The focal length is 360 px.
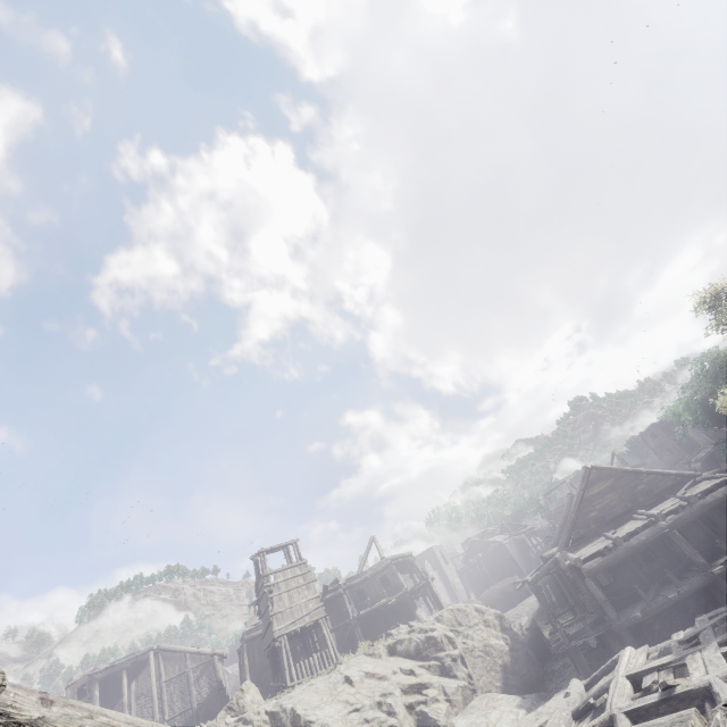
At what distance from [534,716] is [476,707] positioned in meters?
5.07

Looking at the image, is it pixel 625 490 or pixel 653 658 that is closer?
pixel 653 658

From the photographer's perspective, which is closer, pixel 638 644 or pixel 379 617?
pixel 638 644

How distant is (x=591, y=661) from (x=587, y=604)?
401cm

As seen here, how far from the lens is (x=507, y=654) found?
2205 centimetres

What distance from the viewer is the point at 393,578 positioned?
1304 inches

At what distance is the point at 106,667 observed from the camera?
33250 millimetres

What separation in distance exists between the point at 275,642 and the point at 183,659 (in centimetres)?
2124

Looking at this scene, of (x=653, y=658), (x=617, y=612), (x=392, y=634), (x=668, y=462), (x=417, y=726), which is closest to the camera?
(x=653, y=658)

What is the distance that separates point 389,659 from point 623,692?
14064 millimetres

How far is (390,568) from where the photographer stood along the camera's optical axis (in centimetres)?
3366

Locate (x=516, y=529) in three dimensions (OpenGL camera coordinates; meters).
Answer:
(30.66, -33.39, -72.94)

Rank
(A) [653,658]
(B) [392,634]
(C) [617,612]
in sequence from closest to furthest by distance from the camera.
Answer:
(A) [653,658], (C) [617,612], (B) [392,634]

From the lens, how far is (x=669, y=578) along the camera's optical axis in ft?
54.0

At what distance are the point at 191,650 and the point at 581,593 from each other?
37.0 m

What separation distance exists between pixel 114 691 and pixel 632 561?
45.0 meters

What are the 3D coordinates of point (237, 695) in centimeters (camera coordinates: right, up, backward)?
(-679, -1797, -1966)

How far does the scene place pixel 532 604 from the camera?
39812 mm

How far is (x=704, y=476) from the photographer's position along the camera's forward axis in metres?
19.6

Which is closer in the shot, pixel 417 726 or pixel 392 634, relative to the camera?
pixel 417 726

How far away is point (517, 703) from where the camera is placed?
17281 mm

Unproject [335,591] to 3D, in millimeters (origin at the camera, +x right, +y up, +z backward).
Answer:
(-2397, -19619, -31312)

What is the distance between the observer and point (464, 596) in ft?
247
